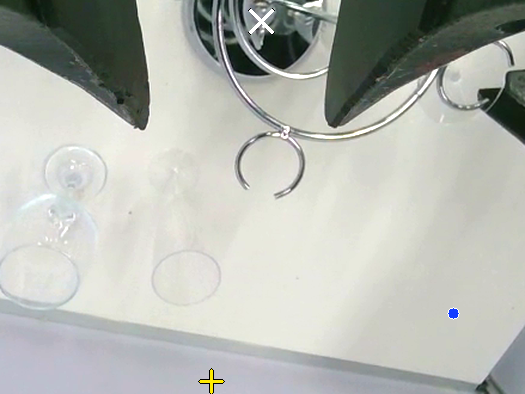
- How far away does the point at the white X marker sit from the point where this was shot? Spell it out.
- Four hundred sixty-four millimetres.
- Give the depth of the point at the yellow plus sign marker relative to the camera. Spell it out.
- Six hundred forty-six millimetres.
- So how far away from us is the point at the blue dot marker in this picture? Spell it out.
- Seven hundred fifty-one millimetres.
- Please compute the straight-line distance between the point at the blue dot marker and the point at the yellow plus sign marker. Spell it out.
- Three hundred eighty-five millimetres.
